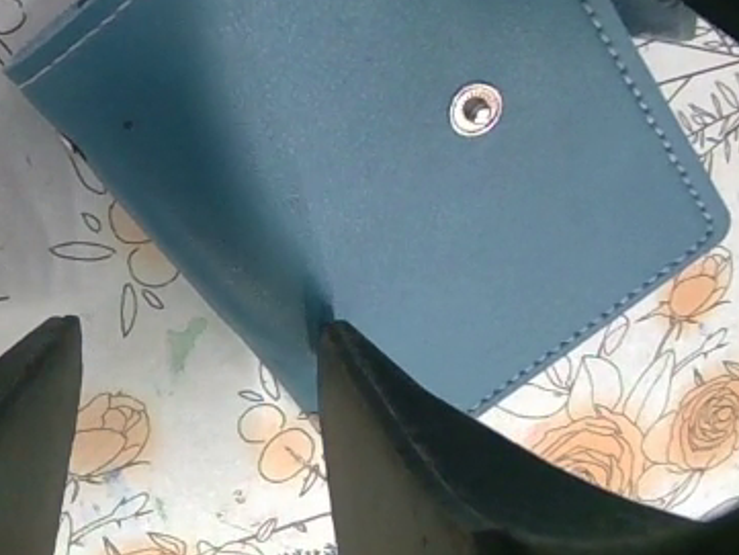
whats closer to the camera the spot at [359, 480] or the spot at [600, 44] The spot at [359, 480] is the nearer one.
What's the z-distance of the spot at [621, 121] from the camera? It's about 0.148 m away.
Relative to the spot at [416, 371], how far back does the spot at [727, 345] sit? It's 0.068 m deeper.
